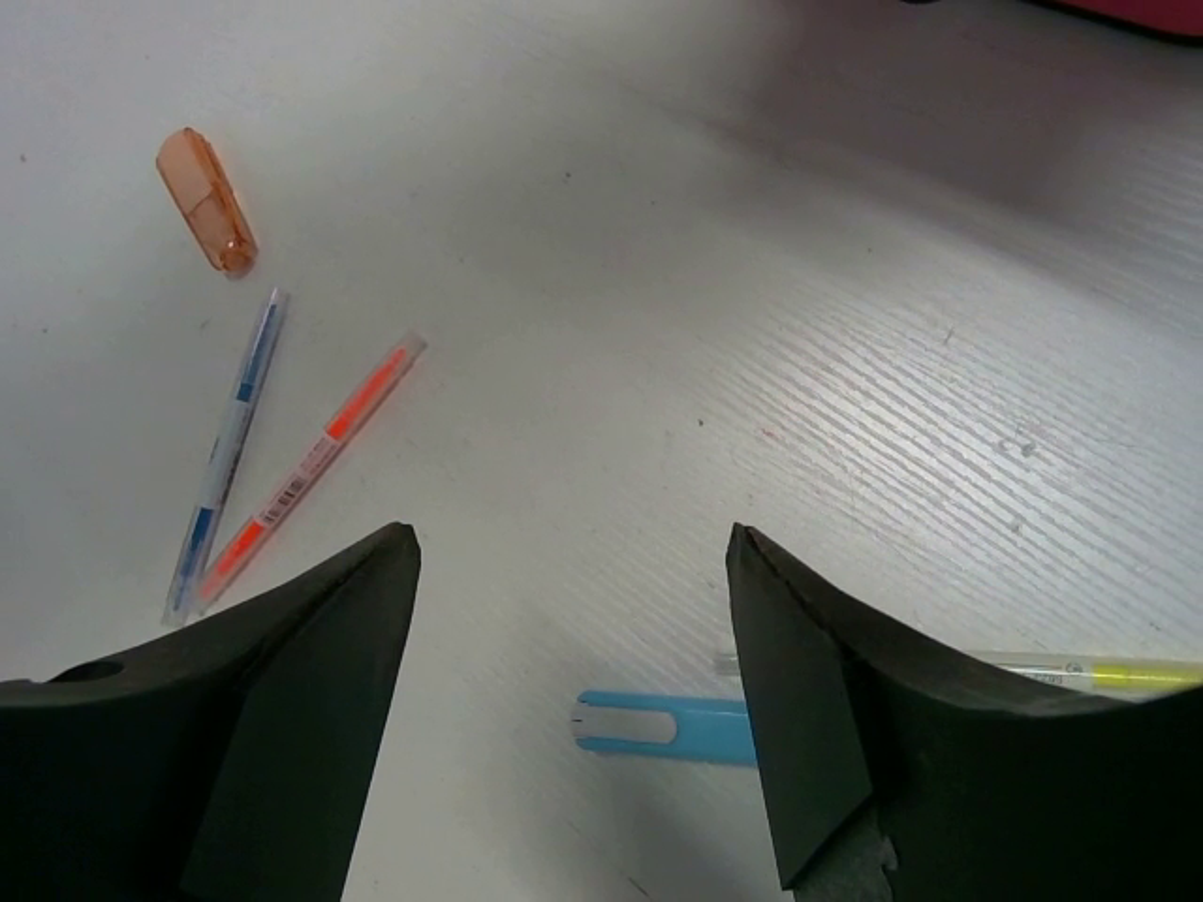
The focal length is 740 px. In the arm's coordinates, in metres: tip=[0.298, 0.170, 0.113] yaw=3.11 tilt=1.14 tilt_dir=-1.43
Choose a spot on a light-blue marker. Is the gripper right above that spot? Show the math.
Light-blue marker: pixel (228, 450)
Where the gripper would land: (690, 577)
Error right in the image ≈ -0.201 m
Error up in the image ≈ 0.056 m
Image right, in the arm's axes = (cos(yaw), sin(yaw)) = (cos(3.11), sin(3.11)) = (-1.000, 0.032)
Image up, in the arm's axes = (-sin(yaw), cos(yaw)) = (-0.032, -1.000)
Move = error right · image right + error up · image up = -0.201 · (-1.000, 0.032) + 0.056 · (-0.032, -1.000) = (0.199, -0.062) m
Target = tip + move = (0.298, 0.170) + (0.199, -0.062) = (0.497, 0.108) m
Length of the move = √(0.199² + (-0.062)²) = 0.208 m
Lined up (within 0.02 m)? 0.208 ≥ 0.02, so no
